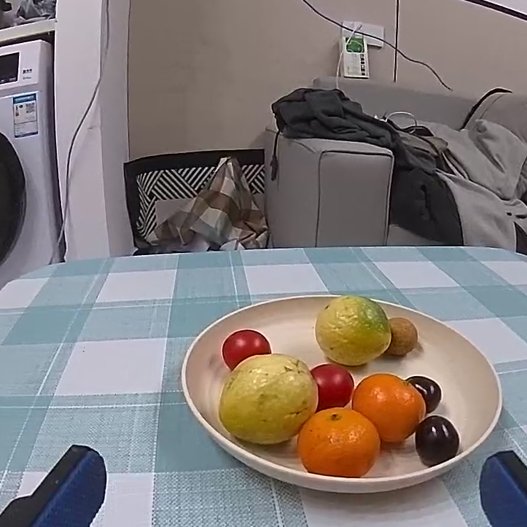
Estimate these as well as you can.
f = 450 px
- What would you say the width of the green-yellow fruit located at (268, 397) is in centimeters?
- 5.0 cm
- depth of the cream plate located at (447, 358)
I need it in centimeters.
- 31.0 cm
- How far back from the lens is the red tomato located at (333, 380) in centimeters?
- 25.5 cm
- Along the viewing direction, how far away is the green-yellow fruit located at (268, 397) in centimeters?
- 21.6 cm
